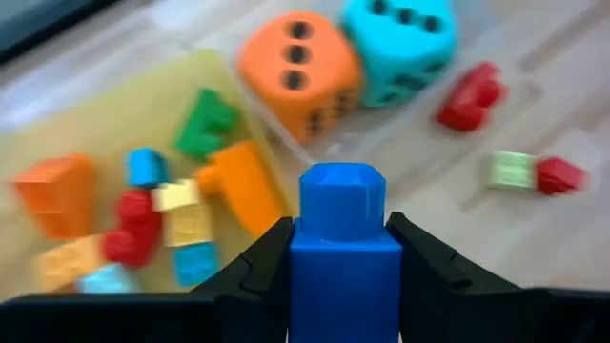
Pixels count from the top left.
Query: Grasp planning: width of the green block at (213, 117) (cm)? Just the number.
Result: 3.4
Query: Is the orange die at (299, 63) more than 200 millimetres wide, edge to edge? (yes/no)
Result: No
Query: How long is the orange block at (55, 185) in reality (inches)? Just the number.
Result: 2.8
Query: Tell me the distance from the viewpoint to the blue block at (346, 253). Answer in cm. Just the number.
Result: 8.2
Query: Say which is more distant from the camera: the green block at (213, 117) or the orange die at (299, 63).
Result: green block
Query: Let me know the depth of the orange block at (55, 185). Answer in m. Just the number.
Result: 0.247
